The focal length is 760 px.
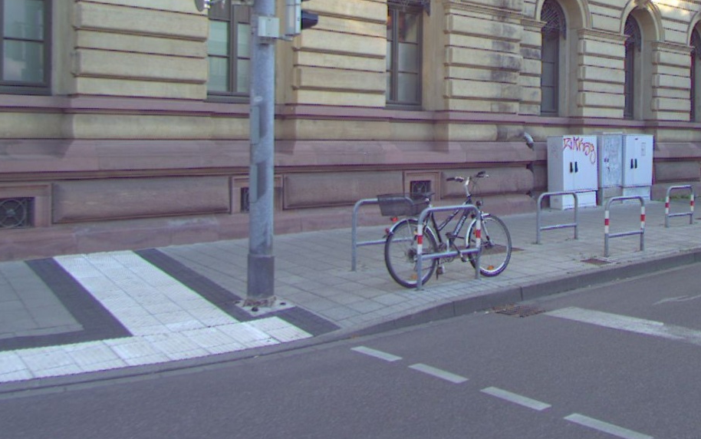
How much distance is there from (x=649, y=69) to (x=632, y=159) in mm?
3193

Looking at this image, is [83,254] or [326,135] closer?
[83,254]

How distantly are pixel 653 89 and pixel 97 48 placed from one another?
13453 mm

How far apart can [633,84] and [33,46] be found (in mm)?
13780

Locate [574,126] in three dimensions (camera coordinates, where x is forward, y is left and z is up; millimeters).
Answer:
(15955, -4774, 1912)

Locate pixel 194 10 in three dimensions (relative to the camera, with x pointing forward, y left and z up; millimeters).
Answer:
(9752, 2025, 2615)

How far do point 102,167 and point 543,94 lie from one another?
9562mm

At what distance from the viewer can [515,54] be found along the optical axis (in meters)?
13.6

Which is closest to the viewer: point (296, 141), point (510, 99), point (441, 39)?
point (296, 141)

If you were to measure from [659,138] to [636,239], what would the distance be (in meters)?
7.82

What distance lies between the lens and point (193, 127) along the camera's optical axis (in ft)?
32.3

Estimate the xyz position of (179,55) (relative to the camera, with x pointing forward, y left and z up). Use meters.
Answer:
(9.66, 2.18, 2.02)

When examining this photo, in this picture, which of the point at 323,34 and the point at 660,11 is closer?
the point at 323,34

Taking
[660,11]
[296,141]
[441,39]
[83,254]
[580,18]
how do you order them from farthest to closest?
[660,11] > [580,18] > [441,39] > [296,141] > [83,254]

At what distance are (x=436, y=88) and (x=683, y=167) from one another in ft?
27.3

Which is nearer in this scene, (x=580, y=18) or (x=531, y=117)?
(x=531, y=117)

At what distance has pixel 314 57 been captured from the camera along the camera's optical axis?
11.0 m

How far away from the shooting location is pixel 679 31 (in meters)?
17.8

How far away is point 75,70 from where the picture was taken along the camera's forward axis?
897cm

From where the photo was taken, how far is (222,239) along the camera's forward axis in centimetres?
985

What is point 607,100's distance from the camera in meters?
16.2

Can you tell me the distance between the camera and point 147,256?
877 cm

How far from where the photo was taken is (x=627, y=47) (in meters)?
16.4
